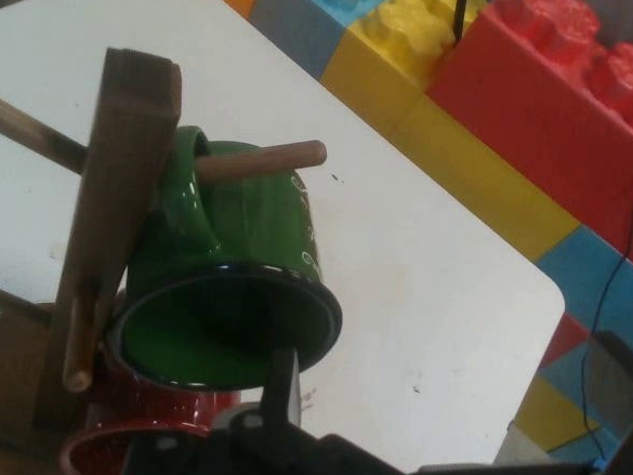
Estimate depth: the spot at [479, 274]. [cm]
about 66.0 cm
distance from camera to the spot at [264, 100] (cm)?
about 67.4 cm
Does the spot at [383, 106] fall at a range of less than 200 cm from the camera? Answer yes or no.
yes
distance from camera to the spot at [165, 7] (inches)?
about 27.1 in
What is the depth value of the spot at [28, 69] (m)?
about 0.577 m
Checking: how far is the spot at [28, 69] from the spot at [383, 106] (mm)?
about 561 mm
